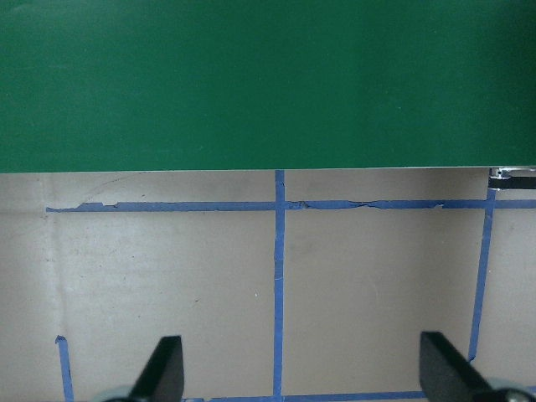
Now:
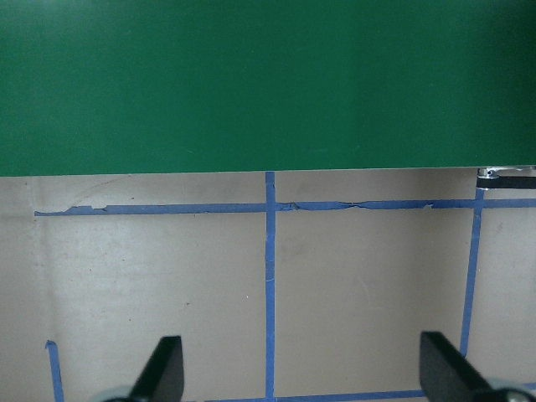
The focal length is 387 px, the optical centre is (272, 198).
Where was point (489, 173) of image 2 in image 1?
[500, 173]
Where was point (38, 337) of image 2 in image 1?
[48, 332]
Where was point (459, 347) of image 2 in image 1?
[467, 349]
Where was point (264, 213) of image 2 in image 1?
[273, 212]
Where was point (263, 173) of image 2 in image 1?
[273, 172]
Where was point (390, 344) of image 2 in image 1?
[399, 345]
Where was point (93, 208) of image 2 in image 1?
[104, 204]
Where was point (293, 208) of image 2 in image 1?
[303, 206]
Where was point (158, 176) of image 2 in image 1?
[169, 173]
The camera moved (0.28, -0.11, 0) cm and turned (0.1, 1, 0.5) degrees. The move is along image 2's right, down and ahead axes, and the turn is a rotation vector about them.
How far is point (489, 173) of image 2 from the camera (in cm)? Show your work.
Same point in image 1: (500, 173)
Lens distortion: small
Corrected for the turn = (500, 173) rotated by (-0.1, -1, -0.5) degrees = (491, 172)
Disparity in x = 491 - 489 = 2 px, too small to triangulate
Estimated depth: about 38.6 cm
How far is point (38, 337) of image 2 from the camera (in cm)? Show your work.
Same point in image 1: (48, 332)
Lens distortion: small
Corrected for the turn = (48, 332) rotated by (-0.1, -1, -0.5) degrees = (40, 336)
Disparity in x = 40 - 38 = 2 px, too small to triangulate
Estimated depth: about 43.2 cm
